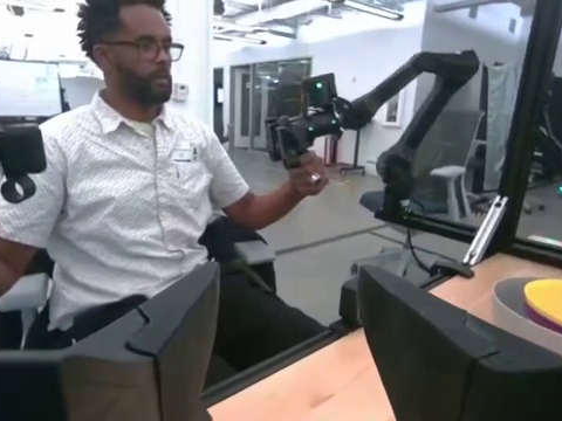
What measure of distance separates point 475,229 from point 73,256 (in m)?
0.790

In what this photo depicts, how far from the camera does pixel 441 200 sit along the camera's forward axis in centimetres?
220.3

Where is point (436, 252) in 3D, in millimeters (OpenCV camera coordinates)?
(298, 80, 746)

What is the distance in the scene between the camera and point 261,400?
0.338 meters

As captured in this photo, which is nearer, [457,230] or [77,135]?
[77,135]

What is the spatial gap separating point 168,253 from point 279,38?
4944mm

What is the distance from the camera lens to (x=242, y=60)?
510.5 centimetres

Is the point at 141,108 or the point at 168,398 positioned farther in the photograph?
the point at 141,108

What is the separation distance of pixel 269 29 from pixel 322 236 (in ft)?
10.405

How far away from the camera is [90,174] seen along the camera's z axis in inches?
25.98

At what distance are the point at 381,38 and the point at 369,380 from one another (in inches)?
205.52

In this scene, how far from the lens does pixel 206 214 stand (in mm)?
865

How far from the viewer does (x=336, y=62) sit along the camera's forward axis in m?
5.050

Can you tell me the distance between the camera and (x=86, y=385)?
3.8 cm

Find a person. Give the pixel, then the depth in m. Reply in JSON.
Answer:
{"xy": [148, 176], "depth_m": 0.722}

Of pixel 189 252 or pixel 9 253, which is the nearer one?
pixel 9 253

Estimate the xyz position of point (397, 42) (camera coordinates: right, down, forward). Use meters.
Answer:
(1.459, -2.114, 4.845)

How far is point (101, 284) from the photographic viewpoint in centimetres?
71.0
